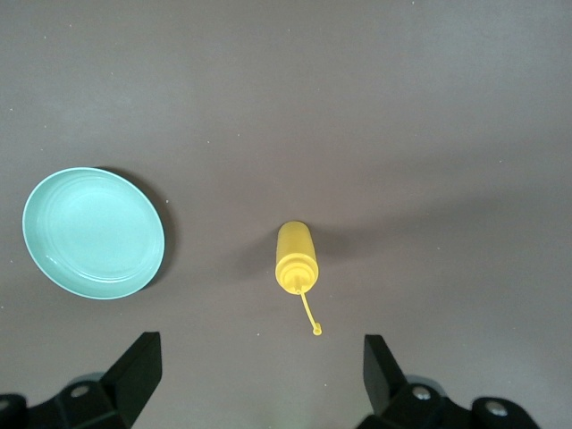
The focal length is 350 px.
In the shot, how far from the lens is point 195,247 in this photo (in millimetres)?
518

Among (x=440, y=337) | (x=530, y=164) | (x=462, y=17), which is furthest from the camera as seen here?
(x=440, y=337)

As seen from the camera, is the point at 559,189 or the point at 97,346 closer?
the point at 559,189

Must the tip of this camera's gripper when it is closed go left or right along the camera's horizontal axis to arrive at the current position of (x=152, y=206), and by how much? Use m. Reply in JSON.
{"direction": "left", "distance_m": 0.176}

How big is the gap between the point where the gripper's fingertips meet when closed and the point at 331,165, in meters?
0.35

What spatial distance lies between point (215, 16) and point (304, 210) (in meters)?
0.28

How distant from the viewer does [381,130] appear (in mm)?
471

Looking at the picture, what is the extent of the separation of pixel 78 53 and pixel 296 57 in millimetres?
282

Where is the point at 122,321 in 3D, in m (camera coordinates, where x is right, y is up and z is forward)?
(-0.266, -0.170, 0.553)

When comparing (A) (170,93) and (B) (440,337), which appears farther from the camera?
(B) (440,337)

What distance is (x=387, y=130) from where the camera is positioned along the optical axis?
47.1 centimetres

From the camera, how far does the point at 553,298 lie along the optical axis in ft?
1.78

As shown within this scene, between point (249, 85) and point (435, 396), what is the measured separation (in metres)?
0.43

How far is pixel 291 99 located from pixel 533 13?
32.1 centimetres

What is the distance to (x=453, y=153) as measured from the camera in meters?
0.48

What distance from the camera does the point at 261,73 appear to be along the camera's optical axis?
0.45m

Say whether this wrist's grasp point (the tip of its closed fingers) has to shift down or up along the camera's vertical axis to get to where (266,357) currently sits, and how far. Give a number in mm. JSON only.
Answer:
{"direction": "down", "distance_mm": 175}

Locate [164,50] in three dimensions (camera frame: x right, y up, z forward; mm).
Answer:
(-160, 213, 442)

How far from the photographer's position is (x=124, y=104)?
18.11 inches

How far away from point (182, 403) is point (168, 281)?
9.25 inches

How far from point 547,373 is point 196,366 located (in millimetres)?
597

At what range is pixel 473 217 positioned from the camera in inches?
19.87

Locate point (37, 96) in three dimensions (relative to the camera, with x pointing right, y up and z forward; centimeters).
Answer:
(-33.5, 16.0, 45.7)

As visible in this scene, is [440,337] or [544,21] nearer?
[544,21]

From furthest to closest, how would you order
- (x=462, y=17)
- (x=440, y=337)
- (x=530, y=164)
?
(x=440, y=337) → (x=530, y=164) → (x=462, y=17)

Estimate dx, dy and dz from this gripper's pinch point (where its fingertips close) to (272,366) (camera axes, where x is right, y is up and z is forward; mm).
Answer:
(-16, -194, 416)

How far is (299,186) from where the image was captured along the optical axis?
19.38 inches
